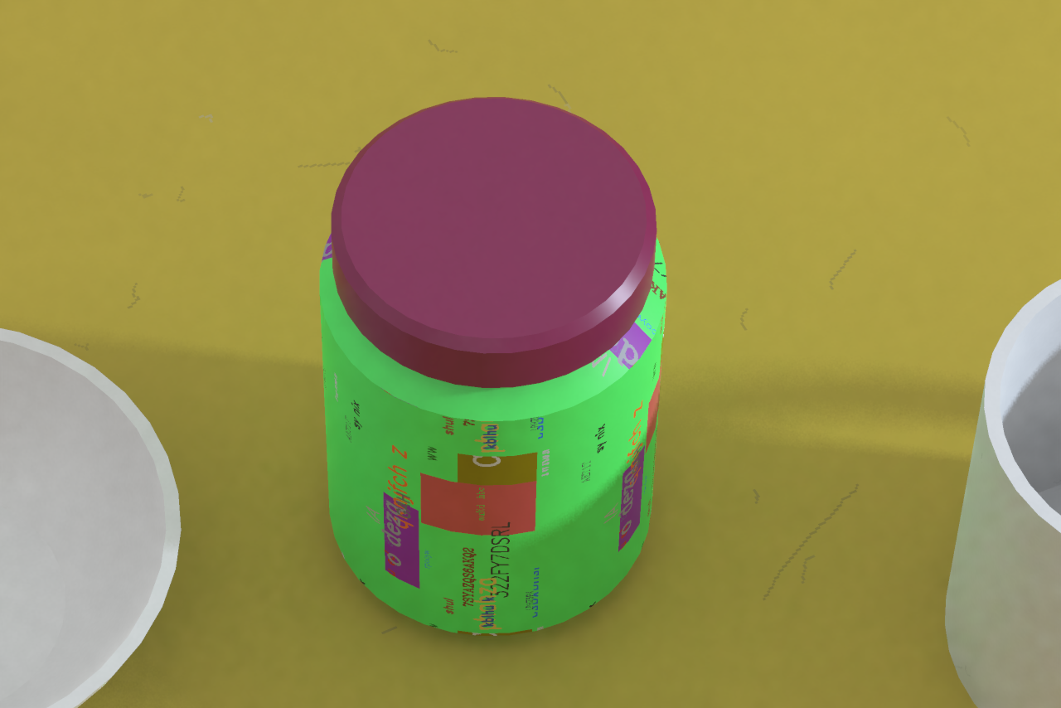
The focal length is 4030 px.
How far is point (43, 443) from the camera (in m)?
0.839
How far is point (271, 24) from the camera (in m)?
0.927
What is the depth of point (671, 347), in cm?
87.4
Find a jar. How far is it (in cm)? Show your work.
Position in the image: (491, 365)
Edge pixels: (323, 366), (661, 366)
Apparent span = 661 − 323 = 338 px
True span ≈ 6.6 cm
Depth = focal length × true span / apparent span = 4030 × 6.6 / 338 = 78.7 cm
